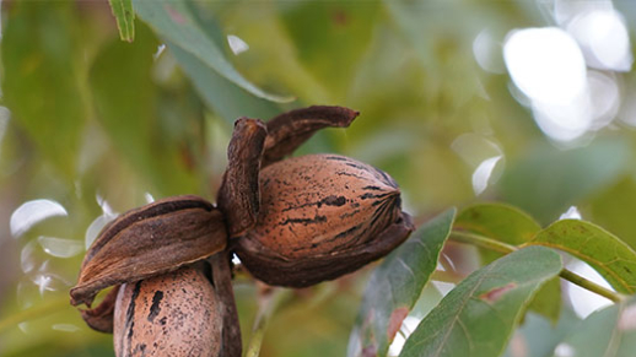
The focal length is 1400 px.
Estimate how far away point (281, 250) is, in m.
0.328
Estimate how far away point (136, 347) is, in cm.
30.6
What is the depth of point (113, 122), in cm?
43.5
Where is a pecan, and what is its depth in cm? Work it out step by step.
Position in the image: (305, 203)
Edge pixels: (228, 149), (383, 254)
Apparent size = √((383 - 228)² + (254 - 149)²) = 187 px
True size ≈ 4.3 cm
Distance = focal length · true size / apparent size = 1400 · 4.3 / 187 = 32.2 cm
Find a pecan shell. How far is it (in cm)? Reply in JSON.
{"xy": [166, 339], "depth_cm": 30.5}
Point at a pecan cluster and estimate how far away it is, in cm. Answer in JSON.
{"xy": [199, 252], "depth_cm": 32.1}
